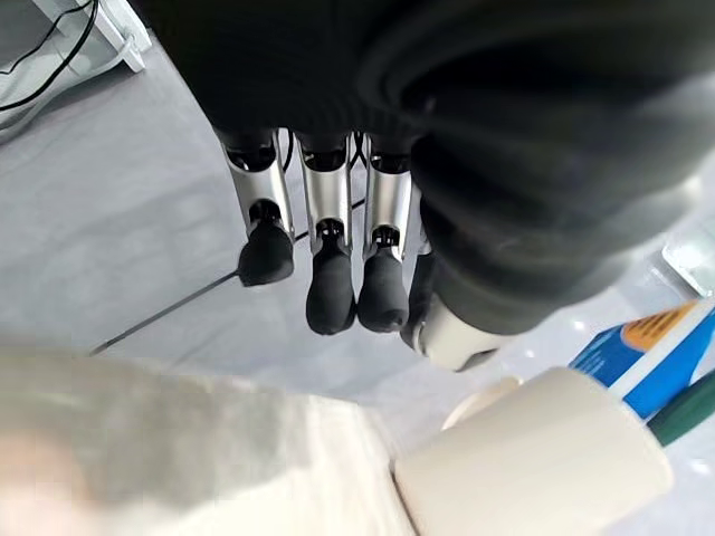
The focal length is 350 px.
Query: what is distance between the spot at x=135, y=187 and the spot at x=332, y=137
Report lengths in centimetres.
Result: 48.8 centimetres.
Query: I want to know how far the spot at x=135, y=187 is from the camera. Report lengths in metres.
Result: 0.486 metres.
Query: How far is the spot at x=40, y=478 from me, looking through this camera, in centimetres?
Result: 7.4 centimetres.
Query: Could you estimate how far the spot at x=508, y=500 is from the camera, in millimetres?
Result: 180 millimetres.
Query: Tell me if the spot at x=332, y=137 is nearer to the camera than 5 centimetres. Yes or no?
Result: No.
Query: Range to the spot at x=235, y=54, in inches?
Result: 2.4 inches.
